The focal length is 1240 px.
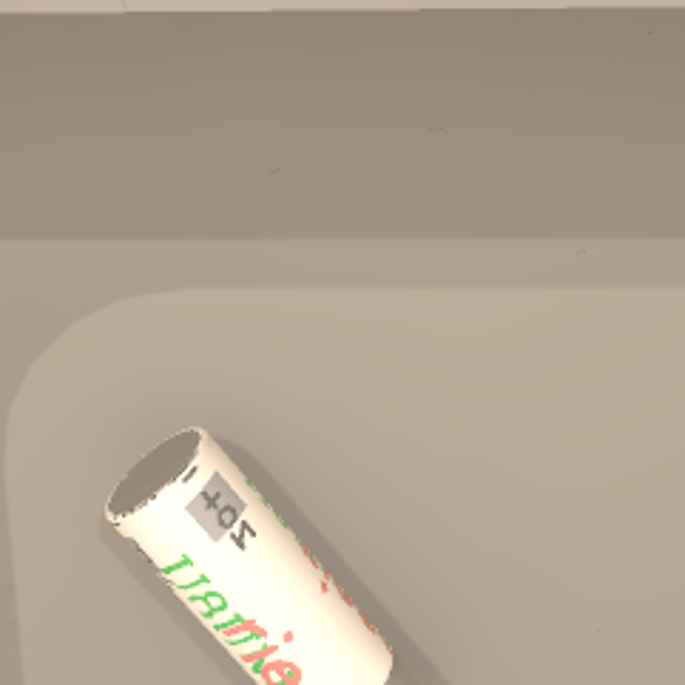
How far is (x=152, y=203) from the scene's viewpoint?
19.4 cm

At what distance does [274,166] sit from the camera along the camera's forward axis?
0.192 metres

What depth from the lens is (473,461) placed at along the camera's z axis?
0.695 feet

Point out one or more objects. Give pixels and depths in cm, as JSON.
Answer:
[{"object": "battery", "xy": [282, 618], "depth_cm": 19.9}, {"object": "bin", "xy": [436, 348], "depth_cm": 20.4}]

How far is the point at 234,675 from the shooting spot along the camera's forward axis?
0.227 metres

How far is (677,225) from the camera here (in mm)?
197
